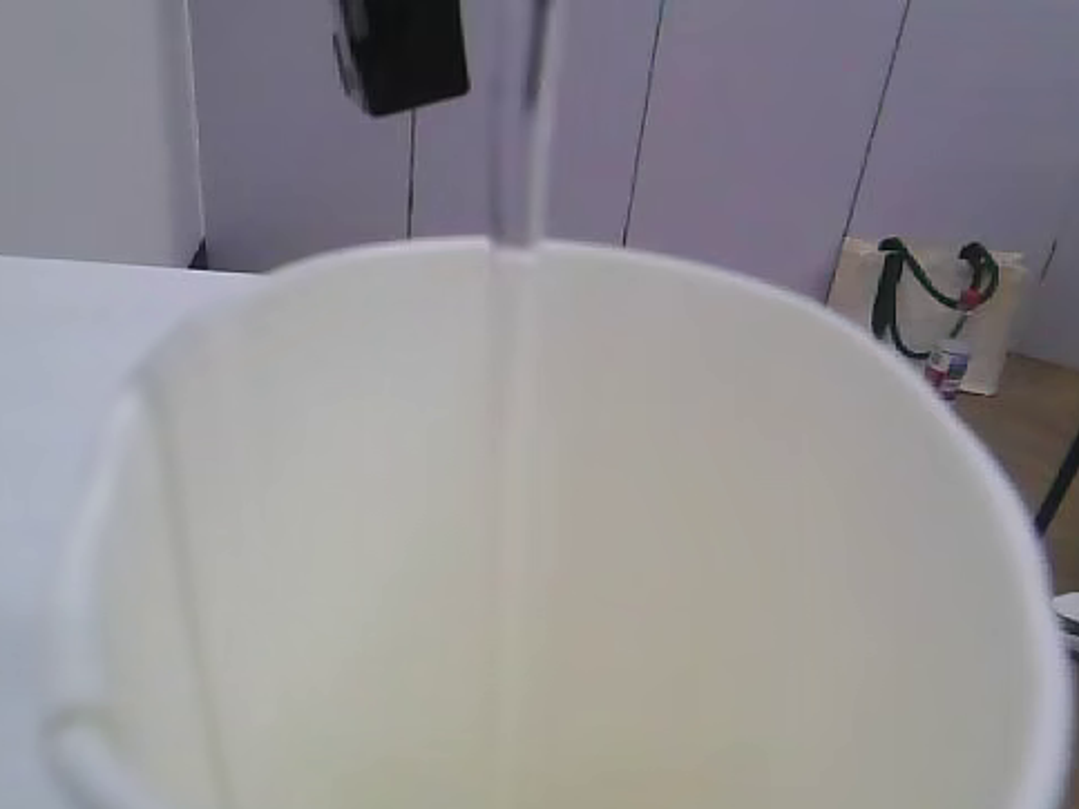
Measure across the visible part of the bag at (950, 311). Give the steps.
Physical span ≈ 31.9 cm
Opposite edges: (834, 281), (1014, 328)
Apparent span = √((1014 − 834)² + (328 − 281)²) = 186 px
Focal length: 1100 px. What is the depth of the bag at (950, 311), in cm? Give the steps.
Depth = focal length × physical span / apparent span = 1100 × 31.9 / 186 = 188.7 cm
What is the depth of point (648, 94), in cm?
157.9
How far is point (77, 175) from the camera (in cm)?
114.1
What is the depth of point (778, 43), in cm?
155.0
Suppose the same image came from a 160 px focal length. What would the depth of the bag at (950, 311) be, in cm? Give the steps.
Depth = focal length × physical span / apparent span = 160 × 31.9 / 186 = 27.4 cm
